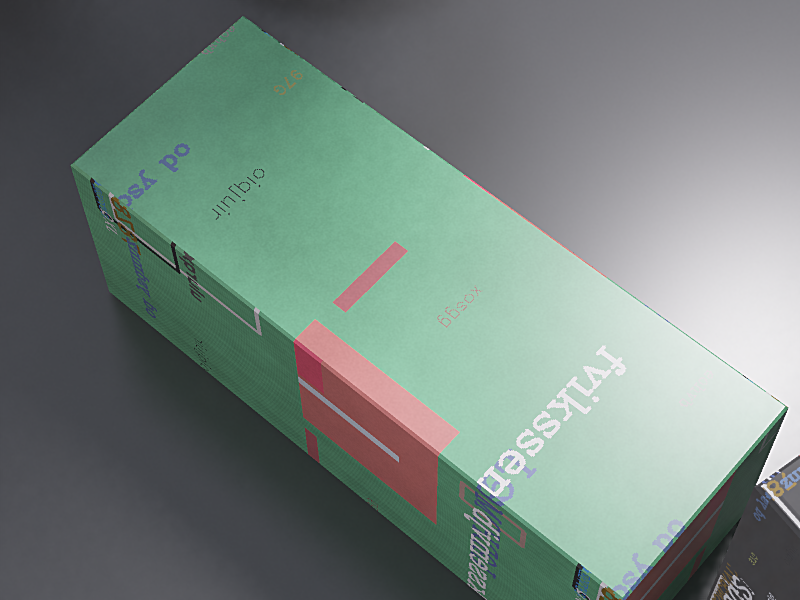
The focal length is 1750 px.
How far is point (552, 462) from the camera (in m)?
0.445
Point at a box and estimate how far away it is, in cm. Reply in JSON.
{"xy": [421, 333], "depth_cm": 46.3}
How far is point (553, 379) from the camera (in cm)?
45.6
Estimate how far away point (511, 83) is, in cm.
59.3
